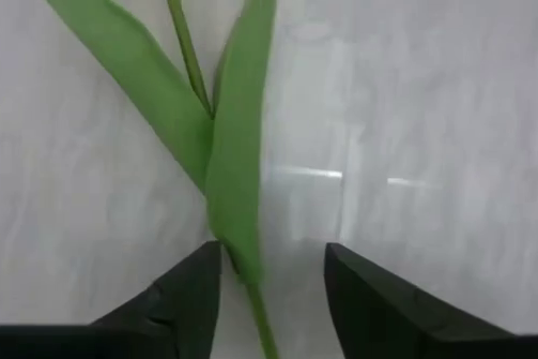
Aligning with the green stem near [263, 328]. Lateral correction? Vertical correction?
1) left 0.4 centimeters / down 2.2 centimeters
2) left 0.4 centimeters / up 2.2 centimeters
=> 1
